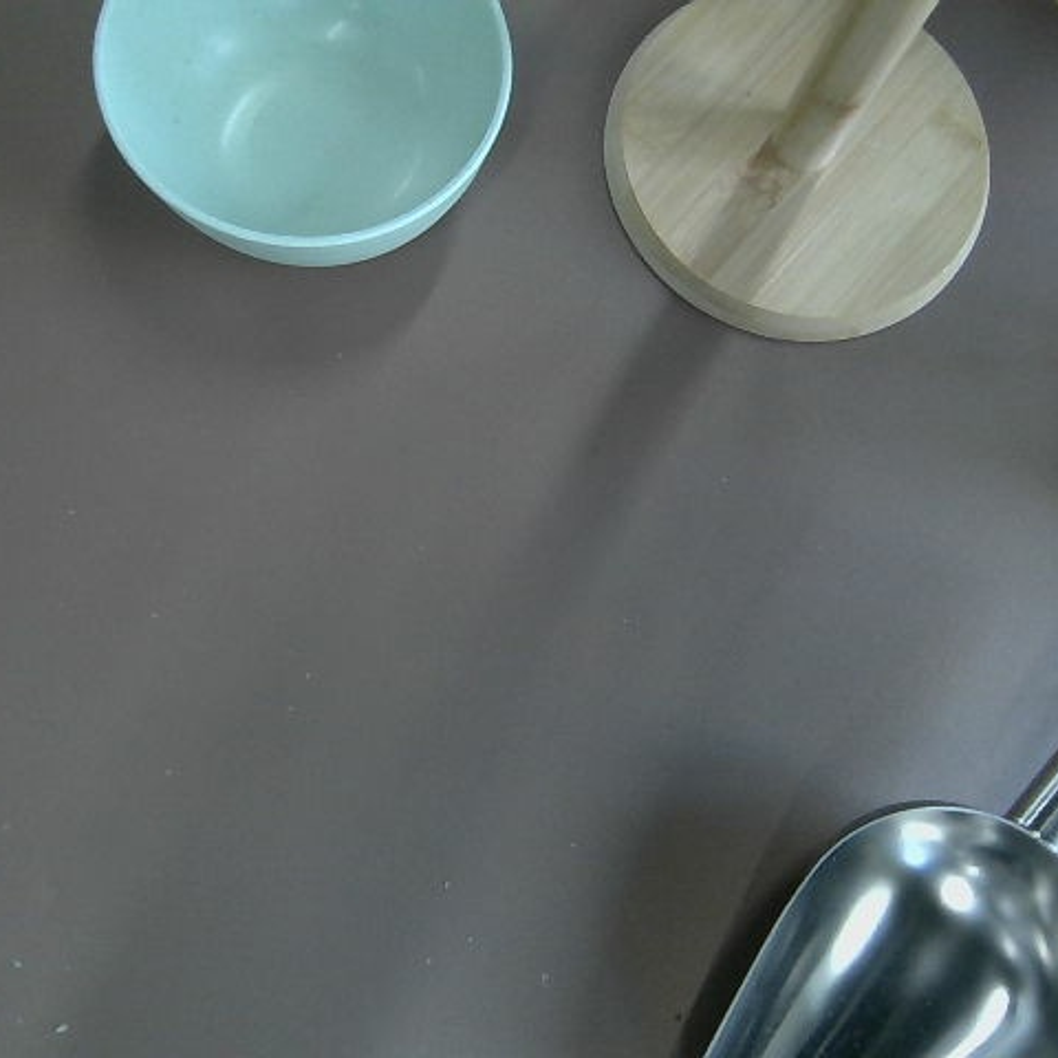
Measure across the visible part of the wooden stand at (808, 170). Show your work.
Physical size ≈ 14.6 cm
Opposite edges: (607, 170), (986, 170)
Size in pixels = 986 − 607 = 379 px
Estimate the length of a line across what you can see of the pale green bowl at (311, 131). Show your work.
Physical size ≈ 12.2 cm
Opposite edges: (111, 132), (497, 132)
Size in pixels = 497 − 111 = 386 px
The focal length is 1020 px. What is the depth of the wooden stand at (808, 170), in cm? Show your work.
Distance from the camera = focal length × physical size / size in pixels = 1020 × 14.6 / 379 = 39.3 cm
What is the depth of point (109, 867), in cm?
32.8
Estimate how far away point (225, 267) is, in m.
0.37
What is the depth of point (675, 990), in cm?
33.2
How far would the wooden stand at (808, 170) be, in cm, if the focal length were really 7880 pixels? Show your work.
Distance from the camera = focal length × physical size / size in pixels = 7880 × 14.6 / 379 = 303.6 cm
